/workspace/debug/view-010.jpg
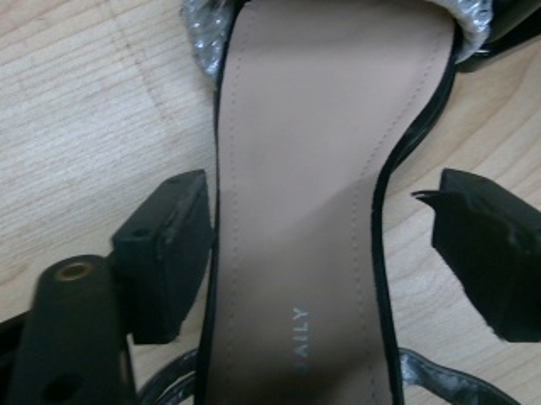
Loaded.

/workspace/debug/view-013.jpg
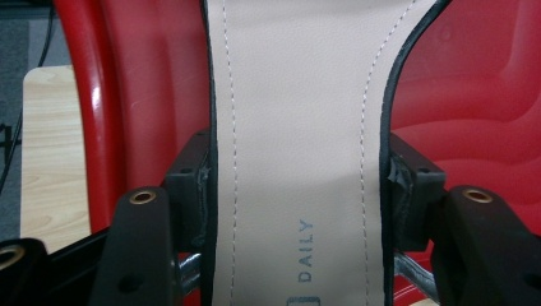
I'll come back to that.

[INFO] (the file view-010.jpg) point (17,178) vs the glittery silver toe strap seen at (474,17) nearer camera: The glittery silver toe strap seen at (474,17)
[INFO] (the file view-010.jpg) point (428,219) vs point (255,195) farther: Point (428,219)
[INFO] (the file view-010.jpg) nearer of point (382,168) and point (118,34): Point (382,168)
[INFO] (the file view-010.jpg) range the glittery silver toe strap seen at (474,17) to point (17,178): 16 centimeters
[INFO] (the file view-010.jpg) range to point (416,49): 12 centimeters
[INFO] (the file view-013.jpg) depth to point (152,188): 7 centimeters
